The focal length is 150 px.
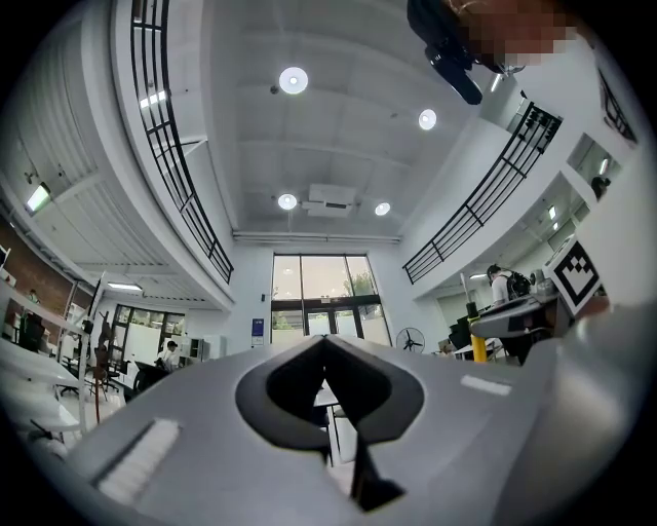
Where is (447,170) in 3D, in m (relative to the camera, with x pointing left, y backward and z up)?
(-4.012, -3.909, 3.003)

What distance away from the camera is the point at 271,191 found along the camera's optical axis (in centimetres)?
465.3

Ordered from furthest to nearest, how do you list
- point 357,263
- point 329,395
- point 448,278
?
point 357,263
point 448,278
point 329,395

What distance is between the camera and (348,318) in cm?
464.2

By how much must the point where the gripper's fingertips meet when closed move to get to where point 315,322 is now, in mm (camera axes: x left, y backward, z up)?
(301, -4255, -1754)

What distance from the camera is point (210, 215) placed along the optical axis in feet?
10.15

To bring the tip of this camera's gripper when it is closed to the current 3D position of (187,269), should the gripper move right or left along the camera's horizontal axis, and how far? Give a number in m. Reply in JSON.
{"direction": "left", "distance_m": 2.135}

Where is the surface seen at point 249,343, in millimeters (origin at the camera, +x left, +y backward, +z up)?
(1883, -3367, -2069)

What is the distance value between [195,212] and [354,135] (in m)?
4.37

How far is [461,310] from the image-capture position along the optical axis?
5145 millimetres

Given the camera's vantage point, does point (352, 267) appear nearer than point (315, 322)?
No

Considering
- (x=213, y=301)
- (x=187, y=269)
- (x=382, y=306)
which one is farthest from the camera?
(x=382, y=306)

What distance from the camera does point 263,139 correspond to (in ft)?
11.20

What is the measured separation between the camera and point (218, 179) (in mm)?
3147

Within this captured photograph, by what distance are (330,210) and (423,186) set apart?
3696 mm

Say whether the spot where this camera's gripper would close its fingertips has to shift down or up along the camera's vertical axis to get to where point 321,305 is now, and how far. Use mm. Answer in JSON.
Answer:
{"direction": "down", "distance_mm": 1334}

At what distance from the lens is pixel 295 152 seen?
385.5cm

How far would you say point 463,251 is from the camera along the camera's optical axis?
3380 mm

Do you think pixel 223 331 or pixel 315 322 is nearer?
pixel 223 331

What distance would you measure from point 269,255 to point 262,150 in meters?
3.20

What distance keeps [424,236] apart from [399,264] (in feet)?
4.89

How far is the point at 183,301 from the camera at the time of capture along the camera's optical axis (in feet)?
11.03

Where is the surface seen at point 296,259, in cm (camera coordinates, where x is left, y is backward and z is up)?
(103.8, -538.1, 4.6)

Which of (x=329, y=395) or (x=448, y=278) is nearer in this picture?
(x=329, y=395)

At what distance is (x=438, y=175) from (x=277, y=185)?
539.1 centimetres

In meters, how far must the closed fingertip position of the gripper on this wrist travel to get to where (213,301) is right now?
3.86

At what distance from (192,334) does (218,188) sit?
3859mm
